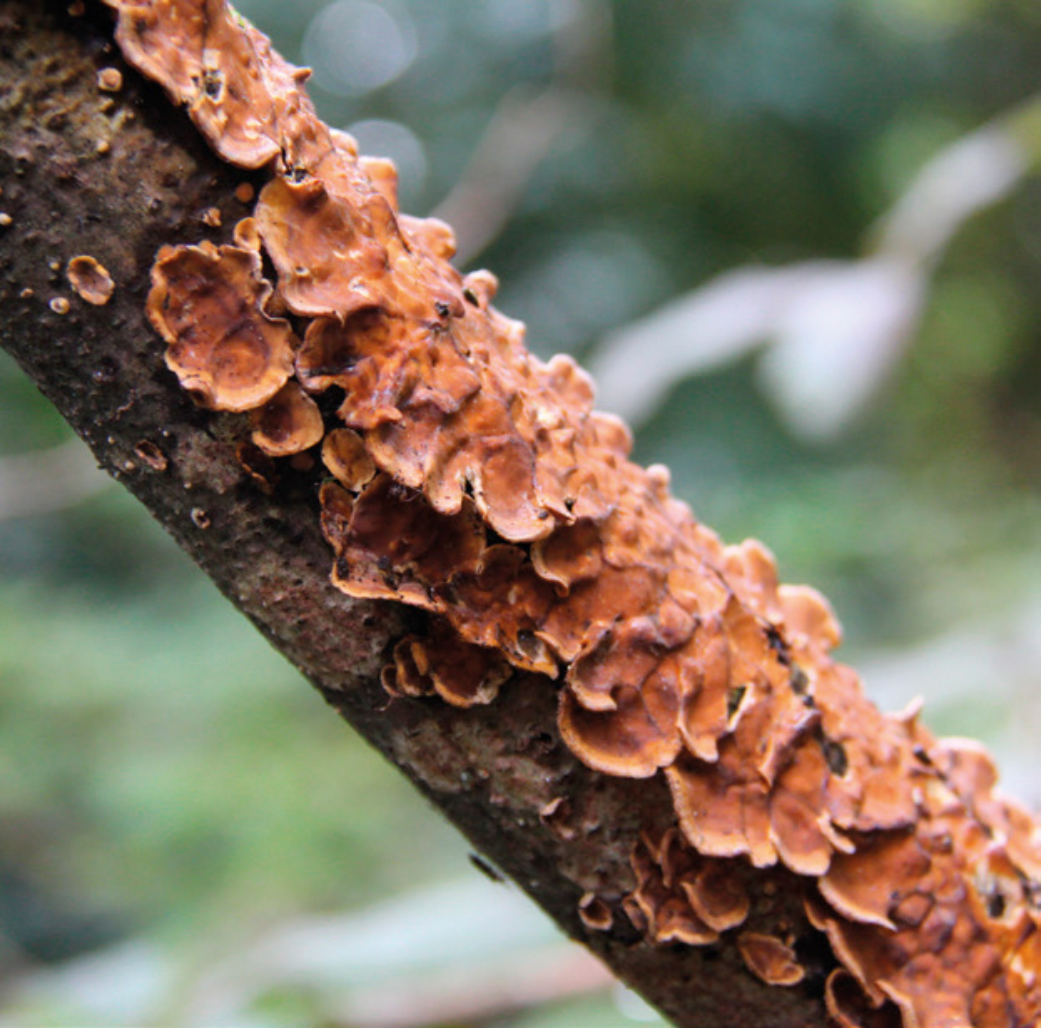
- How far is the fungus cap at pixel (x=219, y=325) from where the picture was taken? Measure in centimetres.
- 11.8 cm from the camera.
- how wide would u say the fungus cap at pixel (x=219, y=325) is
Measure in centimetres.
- Somewhere near 0.9 cm.
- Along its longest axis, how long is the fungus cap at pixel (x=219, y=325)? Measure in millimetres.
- Estimated 14 mm.
